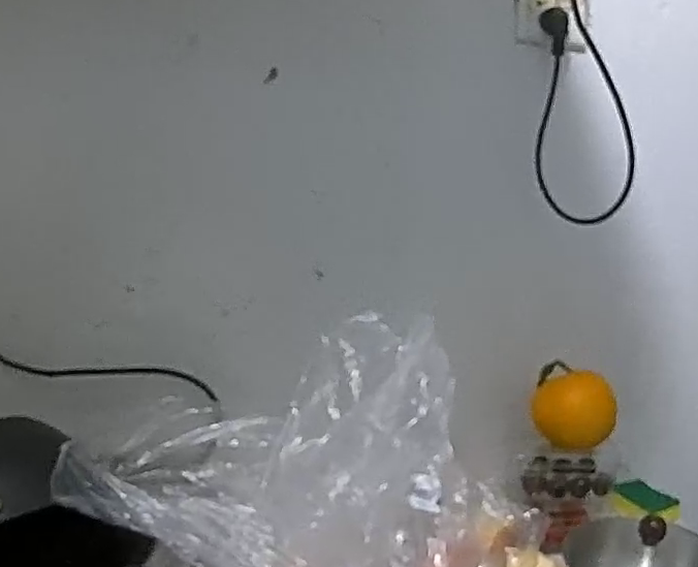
### Looking at this photo, what's the depth of the orange at (572, 408)? (in cm)
63.1cm.

### which is deeper the spot at (630, 254) or the spot at (213, 526)
The spot at (630, 254).

### How much larger is the depth of the spot at (582, 231) than that of the spot at (372, 431)? (in cm)
27.2cm.

### The spot at (213, 526) and the orange at (572, 408): distance? (in cm)
38.6cm.

### How much distance separates the camera from the spot at (579, 256)? (in cm)
74.6cm.

